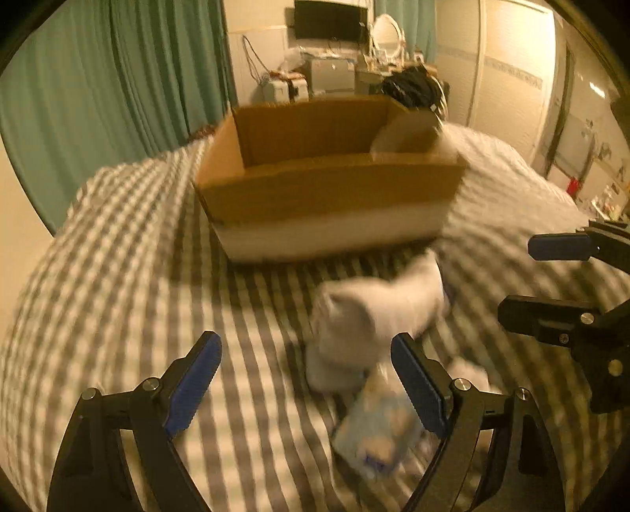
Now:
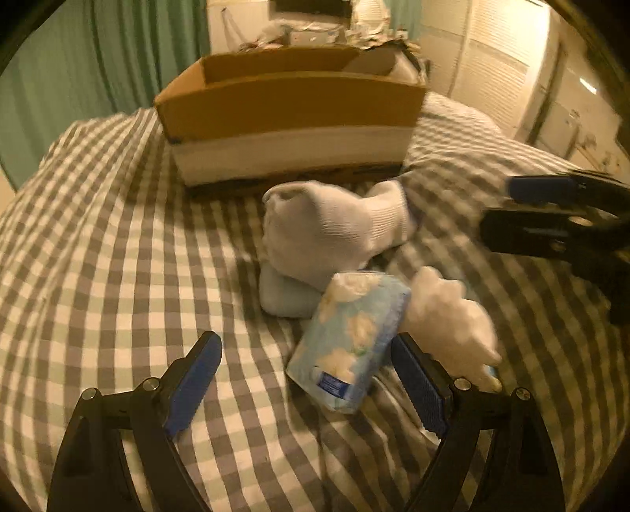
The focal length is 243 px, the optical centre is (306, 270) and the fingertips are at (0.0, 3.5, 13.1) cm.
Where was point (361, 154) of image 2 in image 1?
[401, 230]
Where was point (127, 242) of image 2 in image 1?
[179, 331]
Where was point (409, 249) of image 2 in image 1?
[444, 331]
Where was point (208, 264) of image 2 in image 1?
[259, 350]
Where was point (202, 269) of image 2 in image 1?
[255, 358]
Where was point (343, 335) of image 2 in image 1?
[385, 424]
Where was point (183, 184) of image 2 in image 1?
[226, 257]
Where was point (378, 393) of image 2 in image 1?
[409, 462]
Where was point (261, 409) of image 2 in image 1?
[312, 480]
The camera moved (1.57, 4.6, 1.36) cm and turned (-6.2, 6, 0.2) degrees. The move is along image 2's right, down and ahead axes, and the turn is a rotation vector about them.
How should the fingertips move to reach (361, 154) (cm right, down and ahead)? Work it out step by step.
Same point in image 1: (401, 230)
Lens distortion: too large to triangulate
Depth by eye ≈ 19.5 cm
Right of the camera ≈ 5.0 cm
Down from the camera ≈ -10.3 cm
From the fingertips = (right, down, depth) − fingertips = (5.0, -10.3, 19.5) − (0.0, 3.5, 13.1) = (5.0, -13.8, 6.4) cm
Between the fingers? no
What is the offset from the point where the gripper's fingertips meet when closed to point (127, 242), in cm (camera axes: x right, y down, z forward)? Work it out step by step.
Same point in image 1: (179, 331)
Lens distortion: too large to triangulate
Depth by eye ≈ 13.5 cm
Right of the camera ≈ -12.5 cm
Down from the camera ≈ -1.9 cm
From the fingertips = (right, down, depth) − fingertips = (-12.5, -1.9, 13.5) − (0.0, 3.5, 13.1) = (-12.5, -5.4, 0.4) cm
Between the fingers? no
